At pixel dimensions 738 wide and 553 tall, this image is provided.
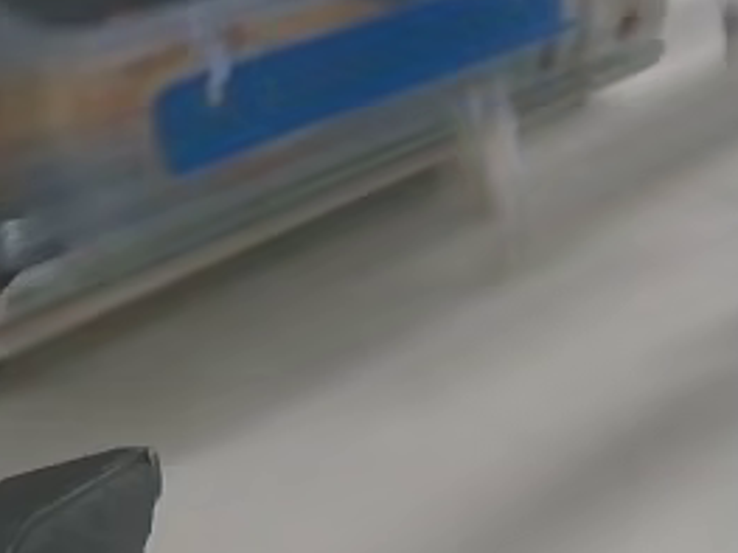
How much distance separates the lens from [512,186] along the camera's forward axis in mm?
372

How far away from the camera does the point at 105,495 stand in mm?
87

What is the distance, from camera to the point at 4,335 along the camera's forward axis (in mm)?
301

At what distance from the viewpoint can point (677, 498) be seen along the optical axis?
0.895ft

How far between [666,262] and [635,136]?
0.180 ft

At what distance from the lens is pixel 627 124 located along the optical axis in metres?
0.398

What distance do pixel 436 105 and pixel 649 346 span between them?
0.343ft

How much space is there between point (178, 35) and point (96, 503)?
0.738 ft

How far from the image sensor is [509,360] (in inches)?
12.81

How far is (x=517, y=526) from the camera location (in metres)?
0.265

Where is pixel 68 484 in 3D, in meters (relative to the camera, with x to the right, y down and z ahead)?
(-0.022, 0.016, 0.084)

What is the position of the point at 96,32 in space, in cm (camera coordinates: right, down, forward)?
(-6.5, -5.8, 28.4)

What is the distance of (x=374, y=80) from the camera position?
340 millimetres

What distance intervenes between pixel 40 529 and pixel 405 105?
296 mm

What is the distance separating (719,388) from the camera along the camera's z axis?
311mm

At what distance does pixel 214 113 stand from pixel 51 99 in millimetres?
44

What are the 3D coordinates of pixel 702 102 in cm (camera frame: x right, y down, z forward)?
(12.9, -6.7, 43.1)
